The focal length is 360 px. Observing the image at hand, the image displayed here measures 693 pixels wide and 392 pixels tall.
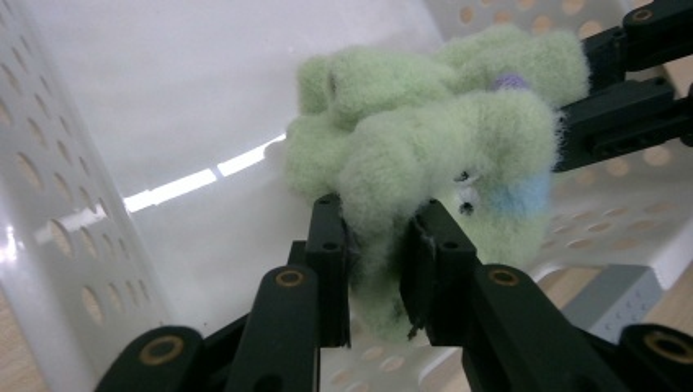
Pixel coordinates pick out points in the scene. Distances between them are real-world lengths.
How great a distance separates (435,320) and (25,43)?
0.524ft

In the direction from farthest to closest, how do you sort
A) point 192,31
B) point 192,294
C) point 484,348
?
point 192,31 → point 192,294 → point 484,348

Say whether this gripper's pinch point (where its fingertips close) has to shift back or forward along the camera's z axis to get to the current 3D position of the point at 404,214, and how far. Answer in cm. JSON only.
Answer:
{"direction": "back", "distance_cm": 3.0}

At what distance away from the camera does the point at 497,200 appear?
0.096 meters

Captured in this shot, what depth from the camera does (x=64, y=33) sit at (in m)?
0.141

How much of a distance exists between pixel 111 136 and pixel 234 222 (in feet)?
0.192

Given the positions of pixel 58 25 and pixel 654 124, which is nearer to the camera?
pixel 654 124

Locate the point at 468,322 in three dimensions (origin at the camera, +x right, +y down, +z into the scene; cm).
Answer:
(2.5, 2.6, 7.1)

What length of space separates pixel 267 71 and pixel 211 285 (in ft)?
0.327

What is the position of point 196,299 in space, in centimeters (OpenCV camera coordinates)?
(-5.9, 4.1, 13.9)

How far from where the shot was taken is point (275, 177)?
159 mm

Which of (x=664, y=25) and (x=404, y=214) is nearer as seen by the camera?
(x=404, y=214)

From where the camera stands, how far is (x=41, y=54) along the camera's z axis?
0.132 metres

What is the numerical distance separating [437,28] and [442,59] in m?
0.117

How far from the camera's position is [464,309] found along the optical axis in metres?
0.073

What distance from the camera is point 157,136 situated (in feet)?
0.478

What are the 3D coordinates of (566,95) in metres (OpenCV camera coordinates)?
(0.065, -0.030, 0.104)

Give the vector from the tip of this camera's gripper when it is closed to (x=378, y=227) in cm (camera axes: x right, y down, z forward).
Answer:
(-0.2, 0.0, -3.0)

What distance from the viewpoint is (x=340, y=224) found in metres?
0.084

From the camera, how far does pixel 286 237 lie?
0.156m

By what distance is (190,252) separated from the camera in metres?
0.141

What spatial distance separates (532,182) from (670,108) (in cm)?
6.1

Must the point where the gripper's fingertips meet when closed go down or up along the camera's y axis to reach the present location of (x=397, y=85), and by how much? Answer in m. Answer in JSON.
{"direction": "up", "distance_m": 0.037}

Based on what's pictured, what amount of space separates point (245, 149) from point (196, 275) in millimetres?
57

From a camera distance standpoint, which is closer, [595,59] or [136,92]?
[595,59]

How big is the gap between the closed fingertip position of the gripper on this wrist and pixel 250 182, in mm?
68

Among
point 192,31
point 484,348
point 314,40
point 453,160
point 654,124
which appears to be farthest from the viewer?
point 314,40
